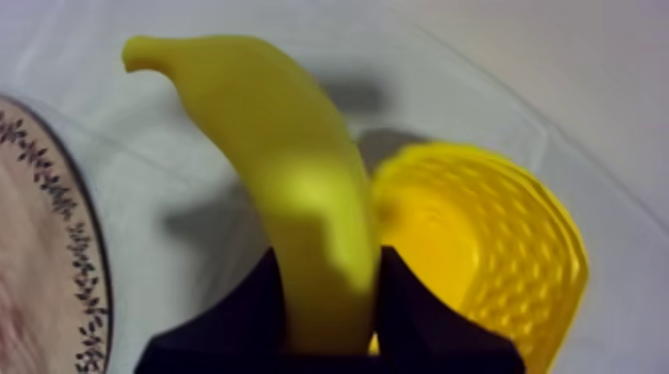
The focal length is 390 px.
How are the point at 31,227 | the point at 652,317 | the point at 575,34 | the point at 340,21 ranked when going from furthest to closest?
the point at 652,317
the point at 575,34
the point at 340,21
the point at 31,227

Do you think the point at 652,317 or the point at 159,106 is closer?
the point at 159,106

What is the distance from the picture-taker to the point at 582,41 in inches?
14.63

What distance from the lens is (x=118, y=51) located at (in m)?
0.24

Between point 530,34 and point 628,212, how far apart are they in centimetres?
25.1

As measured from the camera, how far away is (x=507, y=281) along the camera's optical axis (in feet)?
0.93

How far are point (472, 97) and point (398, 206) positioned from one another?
121mm

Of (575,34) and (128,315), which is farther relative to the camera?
(575,34)

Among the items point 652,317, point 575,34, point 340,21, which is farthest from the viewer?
point 652,317

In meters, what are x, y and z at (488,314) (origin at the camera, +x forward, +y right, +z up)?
(0.286, 0.115, -0.102)

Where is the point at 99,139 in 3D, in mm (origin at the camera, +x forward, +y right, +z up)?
(240, -180, 35)

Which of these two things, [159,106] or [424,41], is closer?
[159,106]

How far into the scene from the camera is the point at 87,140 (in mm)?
237

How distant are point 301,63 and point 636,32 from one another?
0.49 meters

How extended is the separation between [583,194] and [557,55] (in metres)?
0.15

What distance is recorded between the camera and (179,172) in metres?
0.26

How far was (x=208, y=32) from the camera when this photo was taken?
263mm

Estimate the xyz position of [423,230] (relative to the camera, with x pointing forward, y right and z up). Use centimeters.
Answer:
(30.1, 6.2, -3.3)

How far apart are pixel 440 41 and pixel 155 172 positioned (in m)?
0.26

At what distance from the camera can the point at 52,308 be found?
8.59 inches

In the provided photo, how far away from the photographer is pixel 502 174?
0.724 feet

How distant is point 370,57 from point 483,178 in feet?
0.44

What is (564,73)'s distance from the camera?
1.177 feet
